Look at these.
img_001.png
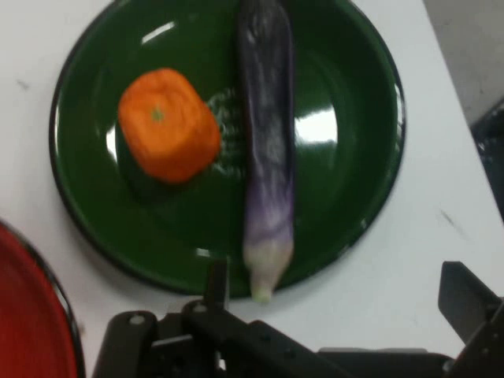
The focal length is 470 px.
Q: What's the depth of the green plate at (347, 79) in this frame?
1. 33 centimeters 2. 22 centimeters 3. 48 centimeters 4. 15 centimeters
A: 1. 33 centimeters
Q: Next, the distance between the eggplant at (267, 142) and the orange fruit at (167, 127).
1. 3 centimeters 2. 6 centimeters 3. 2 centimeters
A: 2. 6 centimeters
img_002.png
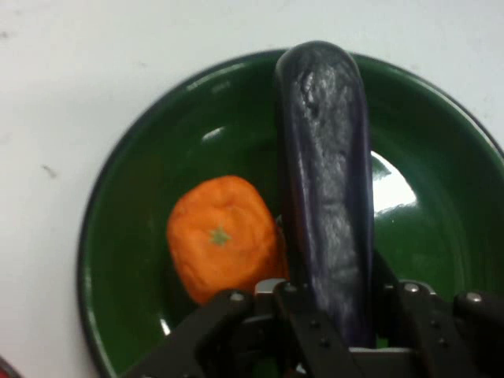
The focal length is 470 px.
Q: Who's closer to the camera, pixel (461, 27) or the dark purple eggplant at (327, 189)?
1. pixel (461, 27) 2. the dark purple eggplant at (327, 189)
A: 2. the dark purple eggplant at (327, 189)
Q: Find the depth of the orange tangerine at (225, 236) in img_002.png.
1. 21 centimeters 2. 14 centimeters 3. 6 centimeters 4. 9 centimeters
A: 1. 21 centimeters
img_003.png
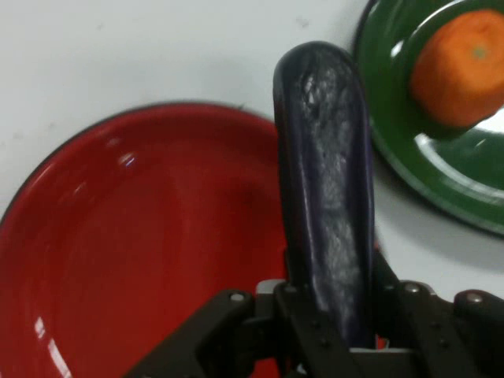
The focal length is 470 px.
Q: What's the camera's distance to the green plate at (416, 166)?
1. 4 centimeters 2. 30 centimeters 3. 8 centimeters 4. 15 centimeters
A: 2. 30 centimeters
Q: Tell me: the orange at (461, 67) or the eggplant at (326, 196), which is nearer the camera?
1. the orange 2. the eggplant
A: 2. the eggplant
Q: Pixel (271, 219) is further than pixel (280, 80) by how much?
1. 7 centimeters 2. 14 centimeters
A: 2. 14 centimeters
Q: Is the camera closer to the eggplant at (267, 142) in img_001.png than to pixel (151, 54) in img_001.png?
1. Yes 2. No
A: 1. Yes
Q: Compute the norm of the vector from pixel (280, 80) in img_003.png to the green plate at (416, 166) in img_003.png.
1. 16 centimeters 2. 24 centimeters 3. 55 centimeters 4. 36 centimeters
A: 1. 16 centimeters
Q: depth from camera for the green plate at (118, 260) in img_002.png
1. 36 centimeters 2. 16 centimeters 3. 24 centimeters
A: 3. 24 centimeters
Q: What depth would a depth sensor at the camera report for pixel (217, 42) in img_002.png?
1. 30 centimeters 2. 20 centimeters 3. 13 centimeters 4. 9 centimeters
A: 1. 30 centimeters
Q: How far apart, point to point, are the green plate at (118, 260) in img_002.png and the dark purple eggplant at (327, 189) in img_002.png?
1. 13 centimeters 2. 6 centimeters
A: 1. 13 centimeters
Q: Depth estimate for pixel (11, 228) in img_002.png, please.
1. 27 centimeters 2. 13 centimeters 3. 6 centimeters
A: 1. 27 centimeters
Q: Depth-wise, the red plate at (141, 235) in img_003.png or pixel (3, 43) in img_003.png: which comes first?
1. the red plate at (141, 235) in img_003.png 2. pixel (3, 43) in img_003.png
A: 1. the red plate at (141, 235) in img_003.png
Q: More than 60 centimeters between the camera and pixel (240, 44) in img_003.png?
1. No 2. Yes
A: 1. No
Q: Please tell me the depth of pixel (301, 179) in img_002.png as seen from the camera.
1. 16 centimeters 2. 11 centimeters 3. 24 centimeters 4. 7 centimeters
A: 1. 16 centimeters
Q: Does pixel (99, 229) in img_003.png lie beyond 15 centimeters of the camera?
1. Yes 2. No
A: 1. Yes
